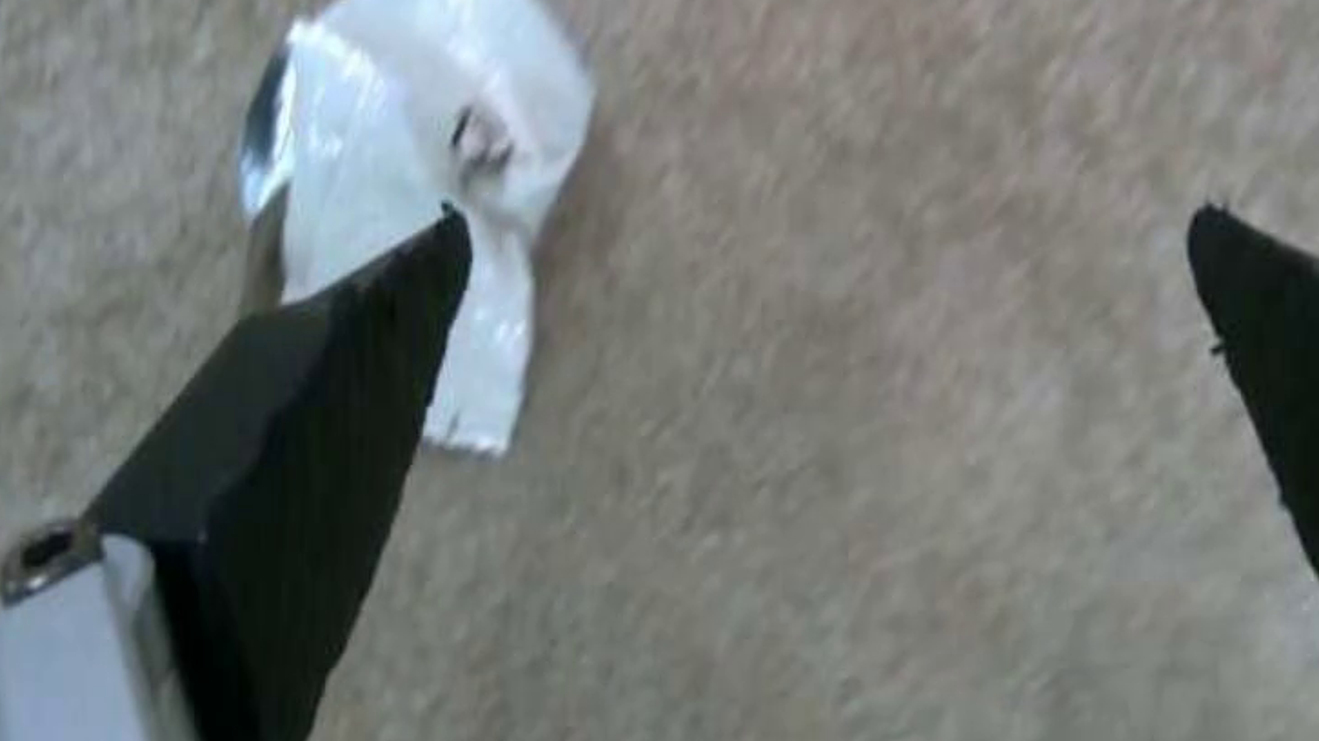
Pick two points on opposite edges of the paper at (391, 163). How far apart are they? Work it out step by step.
Actual size ≈ 5.5 cm
Edge pixels: (244, 128), (553, 203)
Size in pixels = √((553 − 244)² + (203 − 128)²) = 318 px
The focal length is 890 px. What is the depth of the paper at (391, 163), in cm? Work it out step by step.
Distance = focal length × actual size ÷ size in pixels = 890 × 5.5 ÷ 318 = 15.4 cm
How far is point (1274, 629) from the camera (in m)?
0.19
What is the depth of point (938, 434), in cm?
19.0
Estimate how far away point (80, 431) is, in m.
0.16
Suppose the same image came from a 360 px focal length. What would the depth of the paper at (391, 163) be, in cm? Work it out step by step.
Distance = focal length × actual size ÷ size in pixels = 360 × 5.5 ÷ 318 = 6.2 cm
